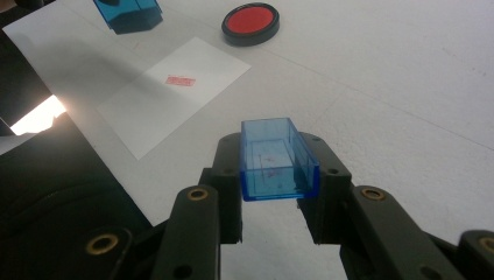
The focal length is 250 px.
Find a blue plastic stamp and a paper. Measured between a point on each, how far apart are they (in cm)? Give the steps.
Blue plastic stamp: at (268, 177), depth ≈ 8.0 cm
Paper: at (153, 105), depth ≈ 26.7 cm
Difference across the image ≈ 11.6 cm
Depth difference = 26.7 - 8.0 = 18.7 cm
Distance = √(difference across the image² + depth difference²) = √(11.6² + 18.7²) = 22.0 cm
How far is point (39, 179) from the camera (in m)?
0.23
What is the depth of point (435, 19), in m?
0.26
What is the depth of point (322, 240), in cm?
8.0
